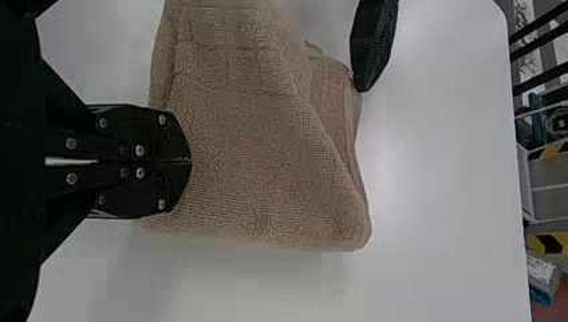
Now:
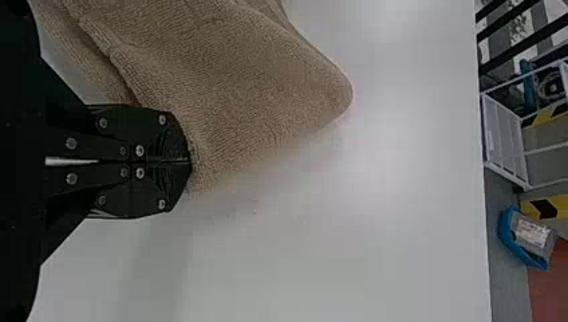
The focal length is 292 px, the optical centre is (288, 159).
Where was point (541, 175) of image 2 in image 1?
[547, 209]
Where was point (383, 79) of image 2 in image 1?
[437, 150]
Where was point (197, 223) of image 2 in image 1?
[293, 306]
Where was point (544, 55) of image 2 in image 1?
[552, 90]
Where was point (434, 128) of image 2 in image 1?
[480, 197]
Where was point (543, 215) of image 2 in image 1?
[547, 250]
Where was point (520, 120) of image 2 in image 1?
[527, 152]
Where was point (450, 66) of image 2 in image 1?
[492, 132]
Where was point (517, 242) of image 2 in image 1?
hidden
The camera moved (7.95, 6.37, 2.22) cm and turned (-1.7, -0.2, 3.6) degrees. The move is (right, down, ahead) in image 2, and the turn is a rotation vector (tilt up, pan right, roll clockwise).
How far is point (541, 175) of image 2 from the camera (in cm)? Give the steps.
In image 1: (547, 209)
Lens distortion: small
With the camera's turn undone = (547, 209) rotated by (1.7, 0.2, -3.6) degrees = (550, 184)
Disparity in x = 550 − 541 = 9 px, too small to triangulate
Estimated depth ≈ 182.0 cm
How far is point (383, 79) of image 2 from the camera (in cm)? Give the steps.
In image 1: (437, 150)
Lens distortion: small
With the camera's turn undone = (437, 150) rotated by (1.7, 0.2, -3.6) degrees = (437, 132)
Disparity in x = 437 − 383 = 54 px
Pixels from centre = 437 − 288 = 149 px
Depth = (focal length × move right − pixels from centre × move ahead) ÷ disparity = (292 × 7.95 − 149 × 2.22) ÷ 54 = (2321.4 − 330.78) ÷ 54 = 1990.62 ÷ 54 = 36.9 cm
